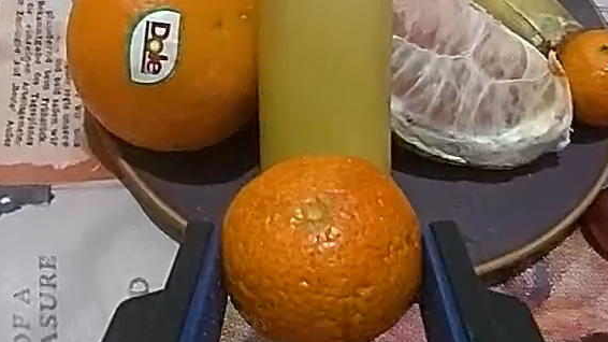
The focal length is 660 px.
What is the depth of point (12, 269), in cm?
16.3
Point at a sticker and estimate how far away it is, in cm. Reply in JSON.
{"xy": [154, 43], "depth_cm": 16.3}
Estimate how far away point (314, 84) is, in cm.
16.2
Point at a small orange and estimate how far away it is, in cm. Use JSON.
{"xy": [607, 76], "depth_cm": 20.1}
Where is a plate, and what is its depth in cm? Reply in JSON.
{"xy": [512, 217], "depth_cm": 19.1}
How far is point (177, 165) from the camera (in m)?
0.192
